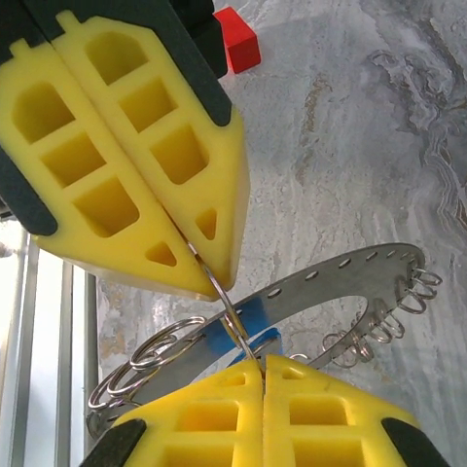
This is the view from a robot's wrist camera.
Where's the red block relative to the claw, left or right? left
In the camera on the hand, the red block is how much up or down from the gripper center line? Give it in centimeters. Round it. 9 up
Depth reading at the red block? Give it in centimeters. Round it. 34
